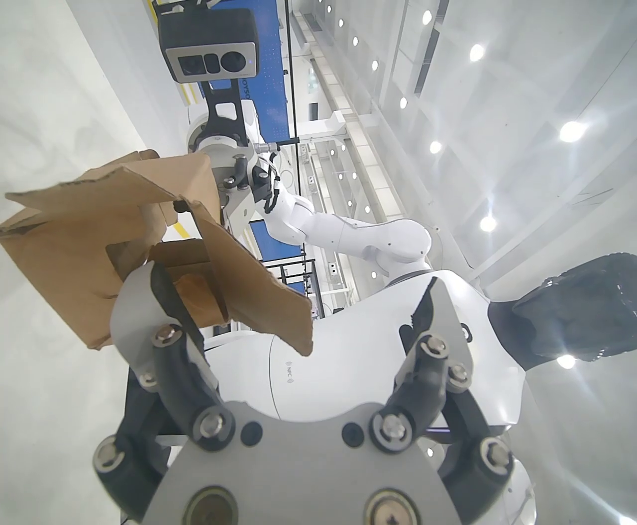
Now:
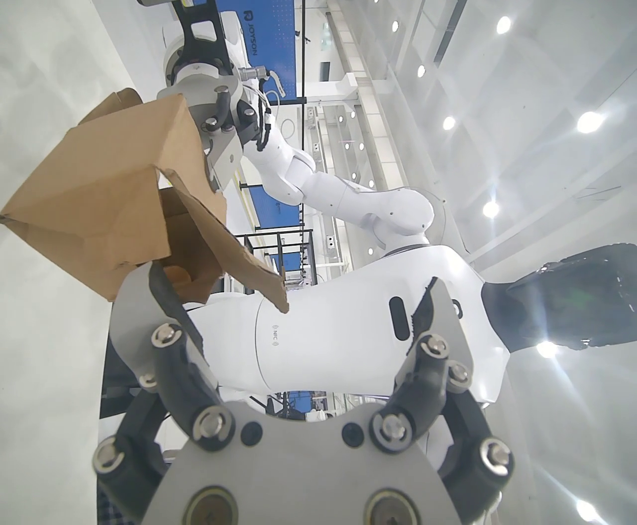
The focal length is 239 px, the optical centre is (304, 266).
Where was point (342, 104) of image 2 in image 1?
[332, 139]
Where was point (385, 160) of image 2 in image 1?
[379, 186]
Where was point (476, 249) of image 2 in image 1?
[478, 264]
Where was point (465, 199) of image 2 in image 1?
[461, 216]
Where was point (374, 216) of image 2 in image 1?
[374, 248]
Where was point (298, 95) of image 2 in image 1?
[291, 136]
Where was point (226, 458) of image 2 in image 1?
on the gripper
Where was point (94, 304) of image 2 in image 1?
[114, 354]
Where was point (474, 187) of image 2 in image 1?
[468, 204]
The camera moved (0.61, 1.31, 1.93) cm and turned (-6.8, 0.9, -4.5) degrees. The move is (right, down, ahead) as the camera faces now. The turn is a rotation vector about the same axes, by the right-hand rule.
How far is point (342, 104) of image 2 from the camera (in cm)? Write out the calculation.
In image 1: (332, 139)
Lens distortion: small
Corrected for the turn = (332, 139) rotated by (6.8, -0.9, 4.5) degrees = (342, 103)
Parallax in y = 103 - 104 = -1 px, too small to triangulate
Estimated depth ≈ 615.9 cm
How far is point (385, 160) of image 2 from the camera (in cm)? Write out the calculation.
In image 1: (379, 186)
Lens distortion: small
Corrected for the turn = (379, 186) rotated by (6.8, -0.9, 4.5) degrees = (386, 160)
Parallax in x = 386 - 385 = 1 px, too small to triangulate
Estimated depth ≈ 530.2 cm
